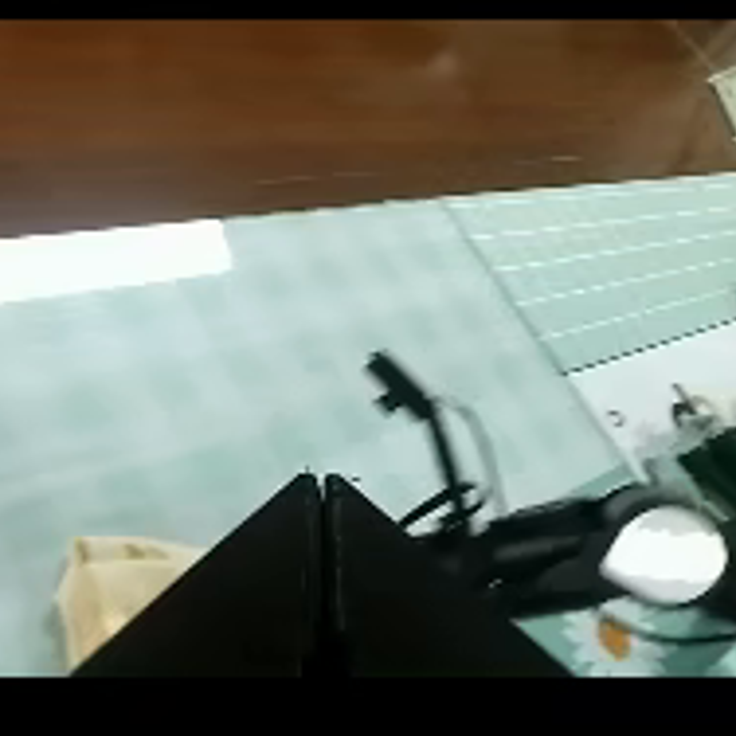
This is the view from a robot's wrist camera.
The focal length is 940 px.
<question>Could you estimate how far the spot at (550,264) is from the camera (meters)? Just the number.</question>
<answer>1.149</answer>
<question>Please estimate how far the spot at (624,385) lies from the spot at (589,413). Give it in meters. Just the number.</question>
<answer>0.091</answer>
<question>Does the camera see the spot at (135,307) from a shorter distance than the spot at (342,311)? Yes or no?</question>
<answer>Yes</answer>
<question>depth check: the spot at (146,358) vs the spot at (624,385), which is farther</question>
<answer>spot at (624,385)</answer>
<question>Given 2.2 metres, is the spot at (589,413) nearer the camera than that? Yes or no?</question>
<answer>Yes</answer>
